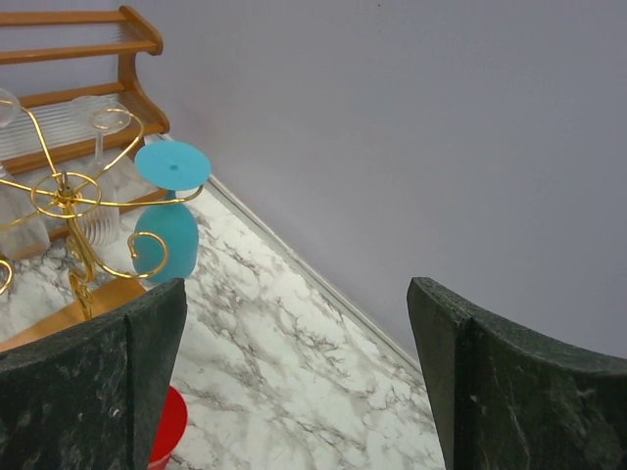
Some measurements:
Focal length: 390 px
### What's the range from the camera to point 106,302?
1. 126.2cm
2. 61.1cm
2

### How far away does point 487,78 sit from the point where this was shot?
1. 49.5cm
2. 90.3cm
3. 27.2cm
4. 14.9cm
1

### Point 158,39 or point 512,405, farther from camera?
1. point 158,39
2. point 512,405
1

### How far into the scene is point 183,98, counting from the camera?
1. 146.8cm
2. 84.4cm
2

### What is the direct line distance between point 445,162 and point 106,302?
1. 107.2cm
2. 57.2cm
2

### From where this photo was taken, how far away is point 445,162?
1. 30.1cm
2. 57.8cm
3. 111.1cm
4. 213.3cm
2

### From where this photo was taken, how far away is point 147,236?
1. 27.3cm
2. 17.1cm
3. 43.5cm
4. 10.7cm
3

